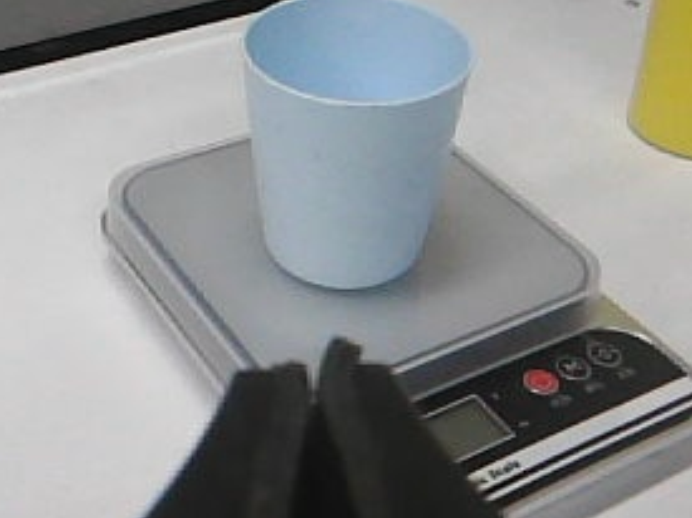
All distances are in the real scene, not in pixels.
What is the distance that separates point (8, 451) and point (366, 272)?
13.3cm

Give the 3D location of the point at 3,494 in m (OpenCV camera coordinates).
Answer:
(-0.109, 0.074, 0.398)

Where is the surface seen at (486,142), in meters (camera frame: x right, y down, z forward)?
(0.067, -0.055, 0.582)

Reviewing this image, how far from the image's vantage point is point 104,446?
0.416 m

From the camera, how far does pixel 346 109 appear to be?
36.9 centimetres

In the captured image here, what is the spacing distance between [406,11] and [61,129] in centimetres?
21.2

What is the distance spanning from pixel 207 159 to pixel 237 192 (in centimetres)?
2.6

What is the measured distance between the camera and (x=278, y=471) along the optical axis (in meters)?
0.100

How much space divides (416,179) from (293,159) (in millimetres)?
41

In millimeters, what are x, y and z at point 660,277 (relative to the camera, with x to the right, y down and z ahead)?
(127, 7, 507)

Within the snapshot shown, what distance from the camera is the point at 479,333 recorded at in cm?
41.9

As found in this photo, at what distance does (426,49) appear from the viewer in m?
0.425

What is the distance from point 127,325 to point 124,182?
56mm

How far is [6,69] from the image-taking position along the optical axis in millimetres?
621

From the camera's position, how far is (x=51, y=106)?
58.5 centimetres

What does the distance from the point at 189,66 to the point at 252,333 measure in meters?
0.249

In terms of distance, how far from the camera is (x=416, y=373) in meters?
0.408

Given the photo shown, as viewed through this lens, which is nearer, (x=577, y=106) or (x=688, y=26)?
(x=688, y=26)

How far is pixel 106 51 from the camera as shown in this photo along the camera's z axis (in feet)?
2.077
